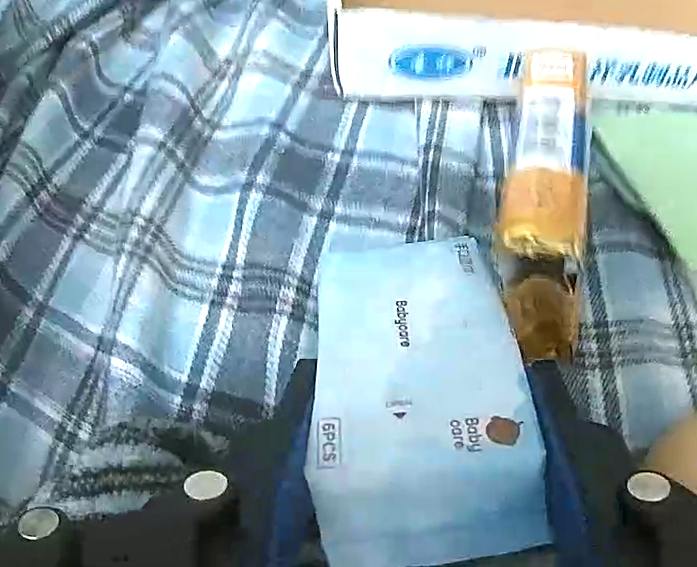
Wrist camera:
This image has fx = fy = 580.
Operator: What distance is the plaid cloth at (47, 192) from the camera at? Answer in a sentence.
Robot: From where the picture was taken, the plaid cloth at (47, 192) is about 7.9 inches away.
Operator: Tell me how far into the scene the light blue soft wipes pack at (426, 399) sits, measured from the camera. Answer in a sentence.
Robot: The light blue soft wipes pack at (426, 399) has a depth from the camera of 4.0 inches.
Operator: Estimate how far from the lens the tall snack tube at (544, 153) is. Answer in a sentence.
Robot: The z-distance from the camera to the tall snack tube at (544, 153) is 5.3 inches.
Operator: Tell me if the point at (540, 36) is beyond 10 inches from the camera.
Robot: No.
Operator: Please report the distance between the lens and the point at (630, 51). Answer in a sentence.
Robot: The estimated depth of the point at (630, 51) from the camera is 7.7 inches.
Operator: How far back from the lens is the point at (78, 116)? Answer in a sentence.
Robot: Looking through the camera, the point at (78, 116) is about 8.8 inches away.
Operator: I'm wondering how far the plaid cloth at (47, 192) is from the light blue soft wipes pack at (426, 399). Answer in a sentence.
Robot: The estimated distance from the plaid cloth at (47, 192) to the light blue soft wipes pack at (426, 399) is 6.8 inches.
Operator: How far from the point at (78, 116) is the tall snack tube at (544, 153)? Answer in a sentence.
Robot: A straight line from the tall snack tube at (544, 153) to the point at (78, 116) would be 7.5 inches long.
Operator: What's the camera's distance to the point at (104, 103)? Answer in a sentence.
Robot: Looking through the camera, the point at (104, 103) is about 9.1 inches away.
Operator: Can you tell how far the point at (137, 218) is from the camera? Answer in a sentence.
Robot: The estimated depth of the point at (137, 218) from the camera is 7.1 inches.
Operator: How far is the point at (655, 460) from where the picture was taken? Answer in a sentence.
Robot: By my estimate, the point at (655, 460) is 4.9 inches from the camera.
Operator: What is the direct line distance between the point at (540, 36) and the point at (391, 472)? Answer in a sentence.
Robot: The straight-line distance between the point at (540, 36) and the point at (391, 472) is 6.7 inches.
